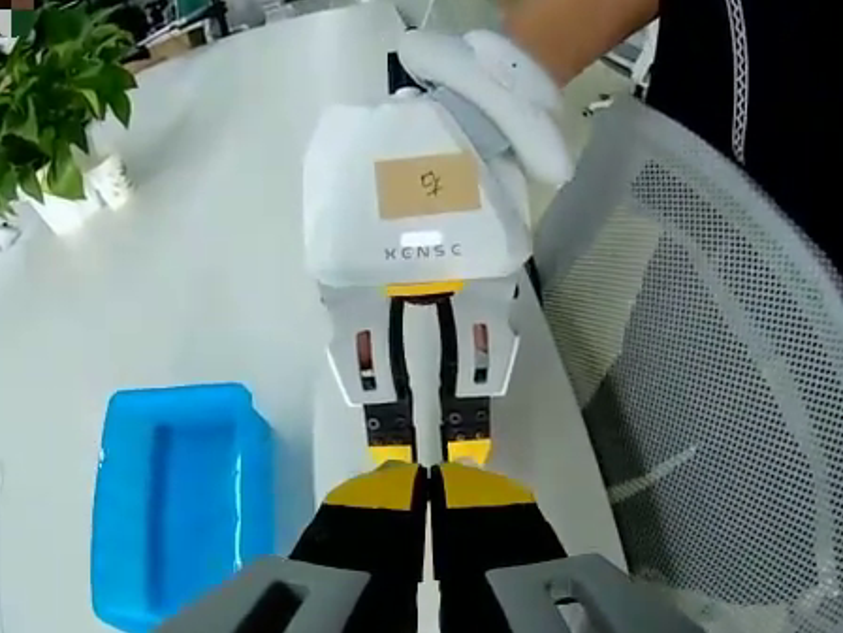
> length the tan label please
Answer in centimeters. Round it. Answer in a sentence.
The longest measurement of the tan label is around 3 cm.
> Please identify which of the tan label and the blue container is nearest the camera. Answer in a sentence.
Of the tan label and the blue container, nearest the camera position is the tan label.
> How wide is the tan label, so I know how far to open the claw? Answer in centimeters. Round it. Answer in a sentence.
Side to side, the width of the tan label is about 2 cm.
